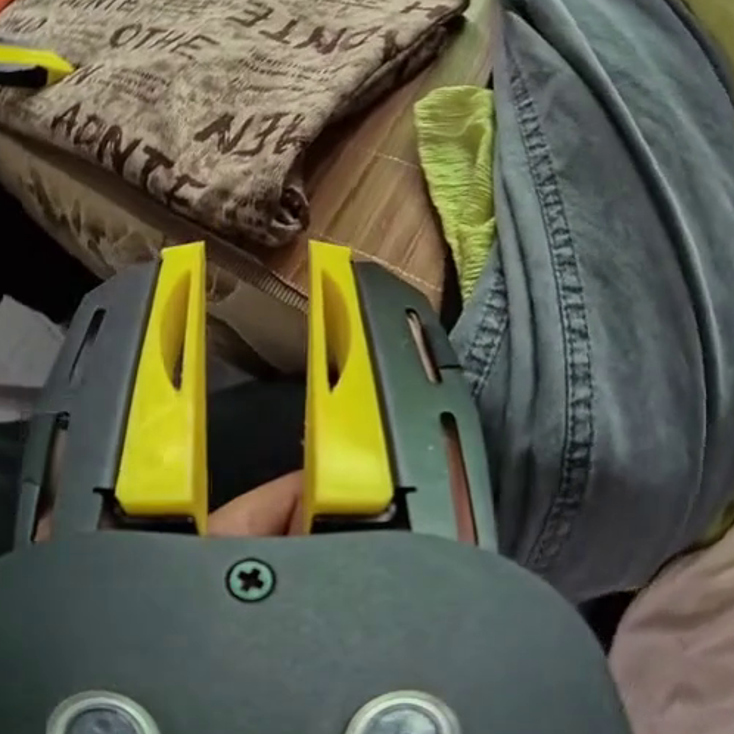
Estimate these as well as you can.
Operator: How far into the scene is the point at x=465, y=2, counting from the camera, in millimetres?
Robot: 228 mm
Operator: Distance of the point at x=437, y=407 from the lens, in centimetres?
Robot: 8.1 cm
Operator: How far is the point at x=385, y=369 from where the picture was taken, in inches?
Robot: 3.3 in
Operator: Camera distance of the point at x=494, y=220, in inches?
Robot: 7.6 in
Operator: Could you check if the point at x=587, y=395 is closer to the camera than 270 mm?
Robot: Yes
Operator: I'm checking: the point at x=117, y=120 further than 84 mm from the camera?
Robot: Yes
